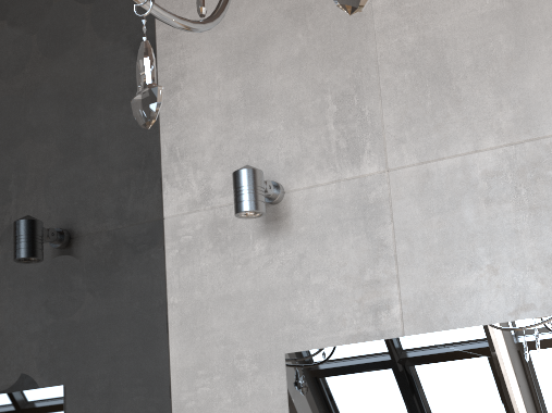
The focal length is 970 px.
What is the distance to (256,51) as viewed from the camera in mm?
3443

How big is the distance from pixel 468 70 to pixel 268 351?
112 cm

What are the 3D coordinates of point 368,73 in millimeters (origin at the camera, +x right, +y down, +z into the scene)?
(308, -442, 3207)

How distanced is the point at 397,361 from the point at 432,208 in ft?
1.61

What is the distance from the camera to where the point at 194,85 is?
3.54 metres

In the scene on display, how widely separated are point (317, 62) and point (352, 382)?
3.58ft

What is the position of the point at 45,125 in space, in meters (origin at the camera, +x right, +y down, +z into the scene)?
(-0.70, -0.24, 3.02)

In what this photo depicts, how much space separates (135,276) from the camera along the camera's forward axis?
3.28m

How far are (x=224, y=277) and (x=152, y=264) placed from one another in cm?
26

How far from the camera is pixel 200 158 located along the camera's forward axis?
3.46m

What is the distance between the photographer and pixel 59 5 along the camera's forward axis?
10.5ft

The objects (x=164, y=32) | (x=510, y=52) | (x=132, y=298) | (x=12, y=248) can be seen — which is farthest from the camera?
(x=164, y=32)

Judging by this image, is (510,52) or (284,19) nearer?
(510,52)

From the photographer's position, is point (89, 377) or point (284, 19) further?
point (284, 19)

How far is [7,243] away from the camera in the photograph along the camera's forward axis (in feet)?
9.12

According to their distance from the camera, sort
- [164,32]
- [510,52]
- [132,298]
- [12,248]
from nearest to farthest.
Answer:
[12,248], [510,52], [132,298], [164,32]

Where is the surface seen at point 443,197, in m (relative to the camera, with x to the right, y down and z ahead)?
(0.52, -0.03, 2.99)

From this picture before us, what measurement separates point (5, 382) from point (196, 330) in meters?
0.80

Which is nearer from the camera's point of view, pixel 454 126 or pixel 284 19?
pixel 454 126

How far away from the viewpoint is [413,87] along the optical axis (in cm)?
312

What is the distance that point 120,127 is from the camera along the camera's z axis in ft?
11.0

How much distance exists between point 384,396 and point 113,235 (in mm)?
1030

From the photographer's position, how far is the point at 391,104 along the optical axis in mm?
3142
